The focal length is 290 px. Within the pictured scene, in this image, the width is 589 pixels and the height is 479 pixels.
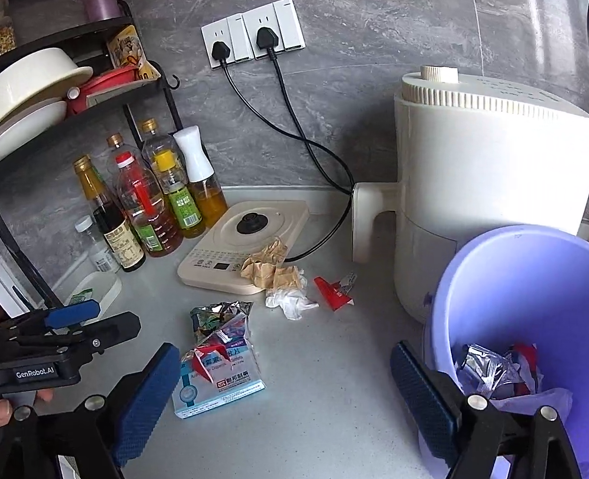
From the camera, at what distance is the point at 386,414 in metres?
0.23

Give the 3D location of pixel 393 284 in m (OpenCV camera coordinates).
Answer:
(0.132, 0.059, 0.366)

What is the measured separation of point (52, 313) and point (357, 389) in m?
0.30

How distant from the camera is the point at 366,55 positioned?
0.35 m

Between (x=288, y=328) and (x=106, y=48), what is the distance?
27.23 inches

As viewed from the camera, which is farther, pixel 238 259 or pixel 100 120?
pixel 100 120

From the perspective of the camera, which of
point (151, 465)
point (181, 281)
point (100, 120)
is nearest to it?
point (151, 465)

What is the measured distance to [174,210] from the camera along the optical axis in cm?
53.3

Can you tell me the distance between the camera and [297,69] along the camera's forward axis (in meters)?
0.40

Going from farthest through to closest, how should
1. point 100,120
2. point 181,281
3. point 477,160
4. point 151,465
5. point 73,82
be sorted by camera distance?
point 100,120
point 181,281
point 73,82
point 151,465
point 477,160

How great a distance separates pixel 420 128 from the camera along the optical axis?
0.632 feet

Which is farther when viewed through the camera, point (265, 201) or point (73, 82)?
point (265, 201)

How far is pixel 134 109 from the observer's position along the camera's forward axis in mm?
553

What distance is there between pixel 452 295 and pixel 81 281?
0.65 m

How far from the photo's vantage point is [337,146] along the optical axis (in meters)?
0.46

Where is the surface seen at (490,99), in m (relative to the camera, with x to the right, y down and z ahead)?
(0.133, -0.097, 0.145)

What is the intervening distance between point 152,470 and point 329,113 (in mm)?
539

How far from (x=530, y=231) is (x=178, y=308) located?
0.45m

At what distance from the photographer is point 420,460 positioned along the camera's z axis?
0.18 m

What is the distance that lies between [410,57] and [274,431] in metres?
0.49

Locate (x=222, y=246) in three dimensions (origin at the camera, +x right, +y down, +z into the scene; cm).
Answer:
(-11.9, 1.1, 47.1)

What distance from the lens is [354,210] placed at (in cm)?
33.6

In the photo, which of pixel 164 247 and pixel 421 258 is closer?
pixel 421 258
